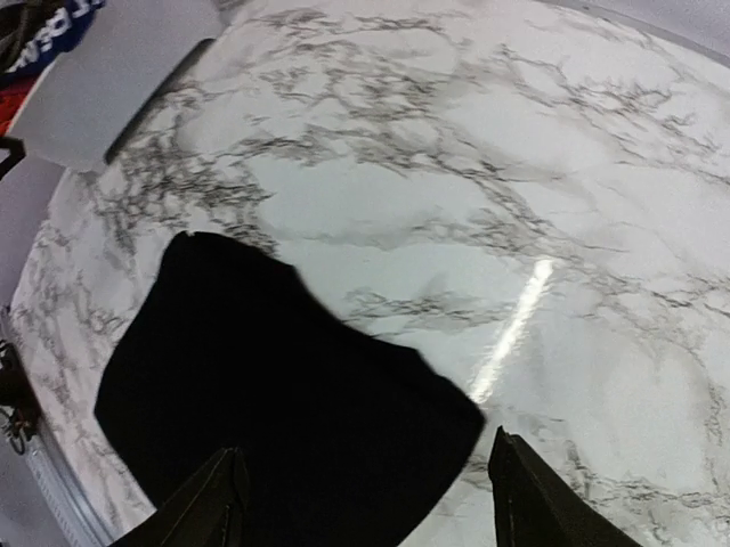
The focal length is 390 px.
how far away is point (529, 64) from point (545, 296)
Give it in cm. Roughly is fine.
Around 19 centimetres.
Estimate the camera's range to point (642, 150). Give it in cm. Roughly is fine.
Around 22 centimetres.
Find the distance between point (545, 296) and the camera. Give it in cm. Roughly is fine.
Around 23 centimetres.
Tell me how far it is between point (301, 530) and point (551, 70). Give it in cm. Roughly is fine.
Around 41 centimetres.
